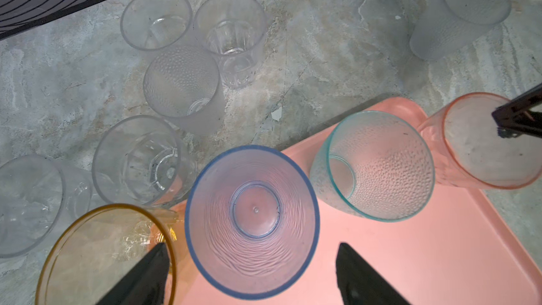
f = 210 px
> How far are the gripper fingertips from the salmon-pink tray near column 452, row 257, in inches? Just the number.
11.2
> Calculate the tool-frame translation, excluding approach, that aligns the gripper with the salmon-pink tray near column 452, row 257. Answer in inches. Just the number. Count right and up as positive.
8.9, -5.6
